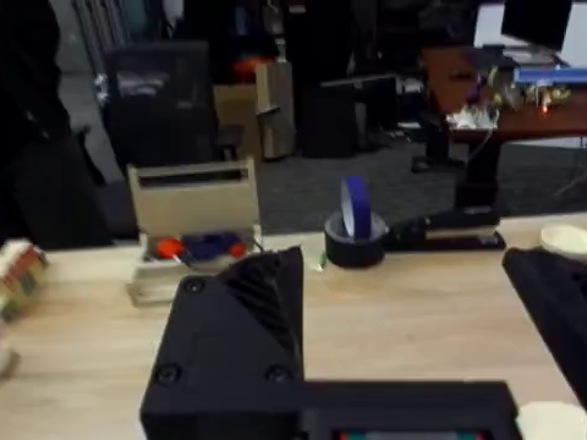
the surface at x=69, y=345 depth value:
58 cm
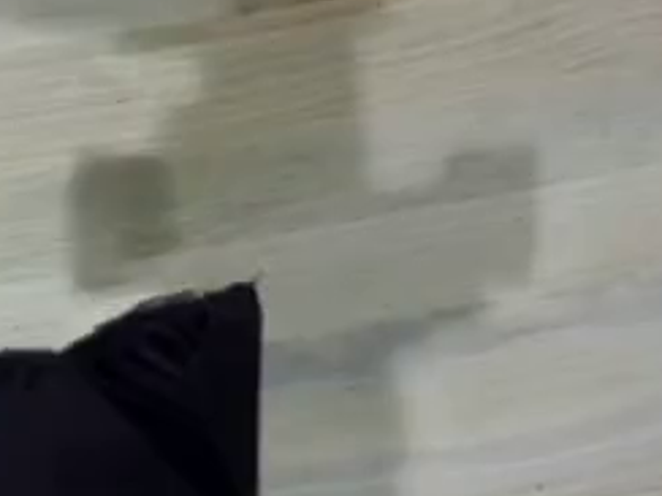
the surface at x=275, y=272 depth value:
42 cm
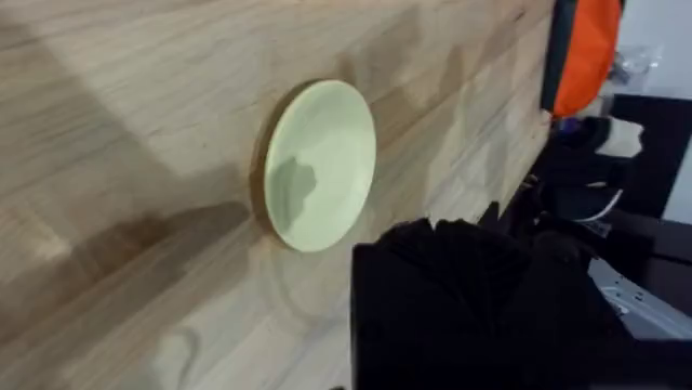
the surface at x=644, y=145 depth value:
207 cm
